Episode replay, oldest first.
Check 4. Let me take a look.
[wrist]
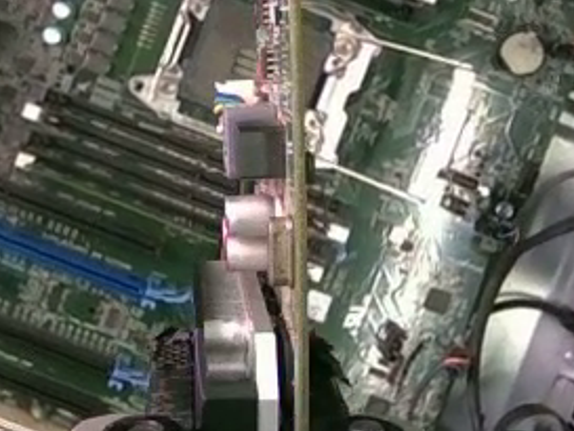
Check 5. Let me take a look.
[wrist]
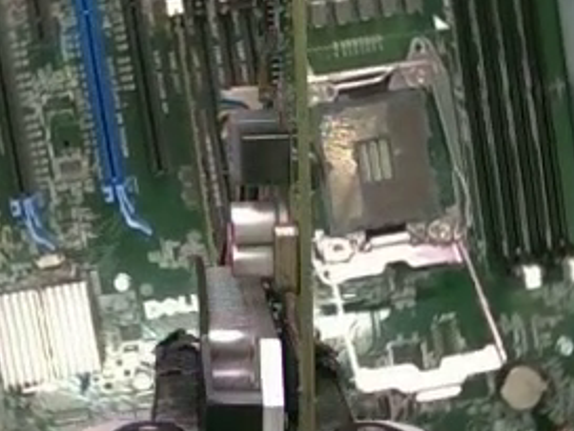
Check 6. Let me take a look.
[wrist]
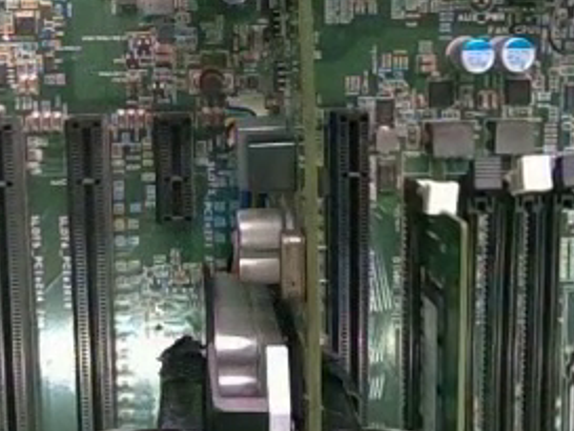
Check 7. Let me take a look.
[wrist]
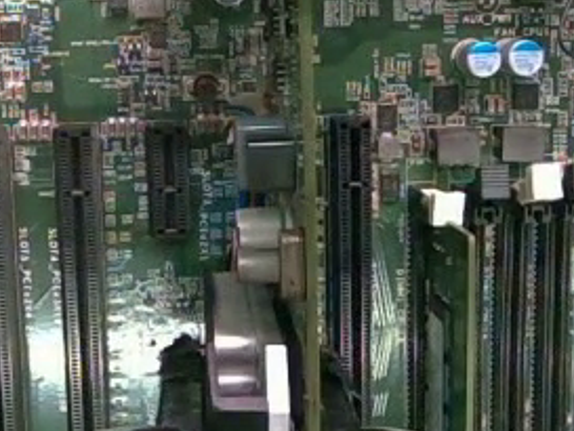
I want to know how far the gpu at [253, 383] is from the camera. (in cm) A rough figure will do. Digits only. 12
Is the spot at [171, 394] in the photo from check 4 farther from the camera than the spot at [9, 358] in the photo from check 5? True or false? false
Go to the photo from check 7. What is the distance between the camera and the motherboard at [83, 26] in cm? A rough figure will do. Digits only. 18
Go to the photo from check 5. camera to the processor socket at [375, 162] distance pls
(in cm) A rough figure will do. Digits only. 37
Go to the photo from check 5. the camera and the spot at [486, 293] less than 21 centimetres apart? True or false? false
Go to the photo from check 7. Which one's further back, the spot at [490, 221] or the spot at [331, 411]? spot at [490, 221]
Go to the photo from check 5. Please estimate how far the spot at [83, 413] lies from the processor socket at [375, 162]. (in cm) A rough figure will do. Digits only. 17
